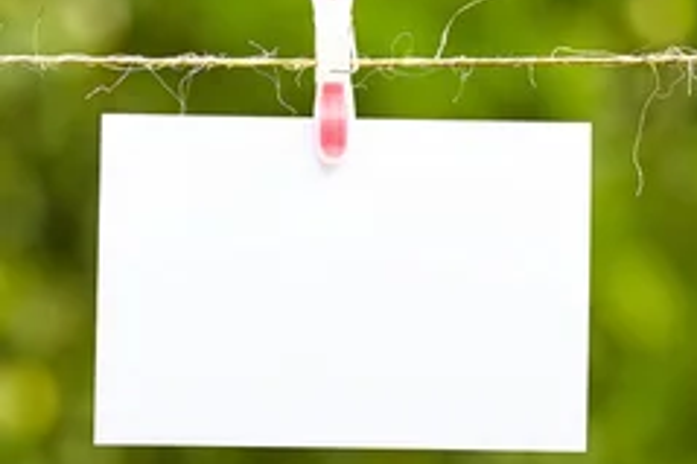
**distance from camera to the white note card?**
104.5 centimetres.

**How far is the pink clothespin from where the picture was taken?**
102.3 centimetres.

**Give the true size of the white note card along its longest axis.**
14.7 centimetres.

